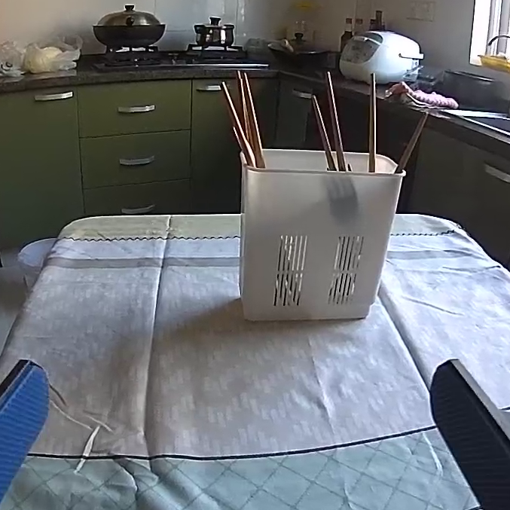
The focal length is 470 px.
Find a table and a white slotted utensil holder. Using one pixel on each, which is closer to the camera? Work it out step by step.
Table: at (242, 407), depth ≈ 34.8 cm
White slotted utensil holder: at (318, 238), depth ≈ 41.0 cm
Compare the depths: 34.8 < 41.0
Closer: table
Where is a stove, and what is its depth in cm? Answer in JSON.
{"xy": [166, 59], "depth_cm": 190.9}
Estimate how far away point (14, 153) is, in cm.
165.1
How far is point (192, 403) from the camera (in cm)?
34.8
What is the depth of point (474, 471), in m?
0.08
